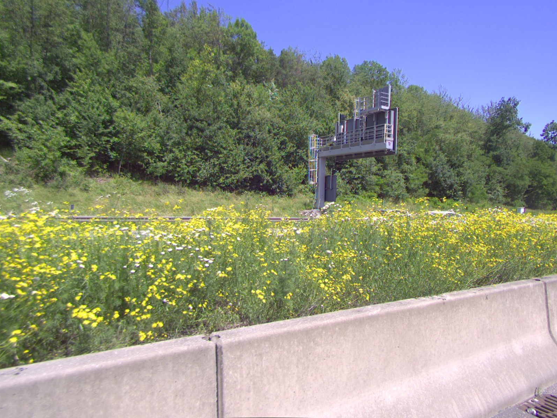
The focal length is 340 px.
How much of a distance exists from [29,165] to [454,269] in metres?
28.9

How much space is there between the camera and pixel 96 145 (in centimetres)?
2838

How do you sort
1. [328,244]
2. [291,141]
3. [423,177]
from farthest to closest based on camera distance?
[423,177]
[291,141]
[328,244]

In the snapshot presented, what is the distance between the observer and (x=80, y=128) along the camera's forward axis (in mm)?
27076

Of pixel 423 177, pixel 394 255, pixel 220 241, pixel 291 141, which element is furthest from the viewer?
pixel 423 177

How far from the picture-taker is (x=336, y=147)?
99.2 ft

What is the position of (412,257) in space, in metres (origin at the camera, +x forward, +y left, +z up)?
(3.29, -1.27, -0.45)

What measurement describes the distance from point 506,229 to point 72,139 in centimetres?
2925

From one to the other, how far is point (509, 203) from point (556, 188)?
20402 millimetres

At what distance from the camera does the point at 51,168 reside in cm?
2523

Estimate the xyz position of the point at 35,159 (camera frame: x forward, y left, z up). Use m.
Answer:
(24.16, 17.41, 3.44)

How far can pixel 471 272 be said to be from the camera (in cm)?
305

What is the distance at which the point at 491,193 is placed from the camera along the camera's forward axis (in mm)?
63647

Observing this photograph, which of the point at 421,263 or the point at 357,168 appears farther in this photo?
the point at 357,168

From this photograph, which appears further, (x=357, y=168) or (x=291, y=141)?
(x=357, y=168)

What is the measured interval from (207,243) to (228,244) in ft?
1.06

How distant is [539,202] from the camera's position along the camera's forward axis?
77.3 m

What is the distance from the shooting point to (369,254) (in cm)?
307

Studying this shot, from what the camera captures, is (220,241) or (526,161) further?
(526,161)

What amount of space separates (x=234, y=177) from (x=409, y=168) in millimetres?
30494

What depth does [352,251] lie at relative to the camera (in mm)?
3316

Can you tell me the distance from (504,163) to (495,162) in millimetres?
2029

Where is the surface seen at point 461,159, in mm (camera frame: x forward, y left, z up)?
(55983, -29418, 7593)
